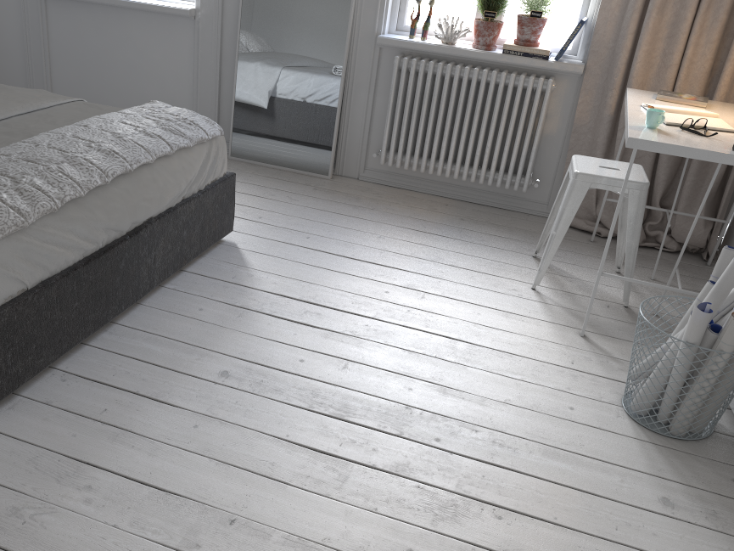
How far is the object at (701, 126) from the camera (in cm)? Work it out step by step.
Opposite edges: (680, 126), (717, 131)
Physical size ≈ 13.9 cm
Apparent size = √((717 - 680)² + (131 - 126)²) = 37 px
Focal length ≈ 750 px
Depth = focal length · physical size / apparent size = 750 · 13.9 / 37 = 281.8 cm
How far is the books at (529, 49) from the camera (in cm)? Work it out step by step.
Opposite edges: (502, 46), (549, 55)
Physical size ≈ 24.6 cm
Apparent size = √((549 - 502)² + (55 - 46)²) = 48 px
Depth = focal length · physical size / apparent size = 750 · 24.6 / 48 = 384.4 cm
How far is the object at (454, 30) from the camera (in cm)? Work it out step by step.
Opposite edges: (440, 18), (461, 37)
Physical size ≈ 15.3 cm
Apparent size = √((461 - 440)² + (37 - 18)²) = 28 px
Depth = focal length · physical size / apparent size = 750 · 15.3 / 28 = 409.8 cm
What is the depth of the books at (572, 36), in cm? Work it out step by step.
Opposite edges: (585, 17), (555, 61)
Physical size ≈ 26.9 cm
Apparent size = √((585 - 555)² + (61 - 17)²) = 53 px
Depth = focal length · physical size / apparent size = 750 · 26.9 / 53 = 380.7 cm
